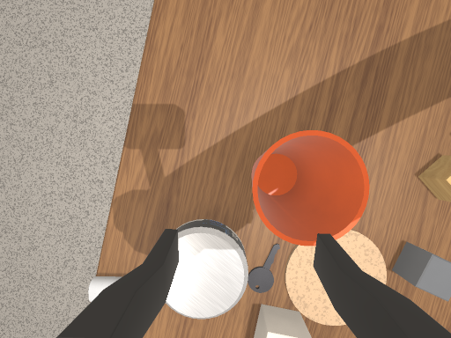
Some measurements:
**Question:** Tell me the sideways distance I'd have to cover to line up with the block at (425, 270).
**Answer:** Right by 16.4 cm.

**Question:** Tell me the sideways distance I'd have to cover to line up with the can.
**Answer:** Left by 2.8 cm.

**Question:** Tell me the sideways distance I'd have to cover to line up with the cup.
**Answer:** Right by 5.9 cm.

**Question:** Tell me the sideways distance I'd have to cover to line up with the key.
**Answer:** Right by 2.5 cm.

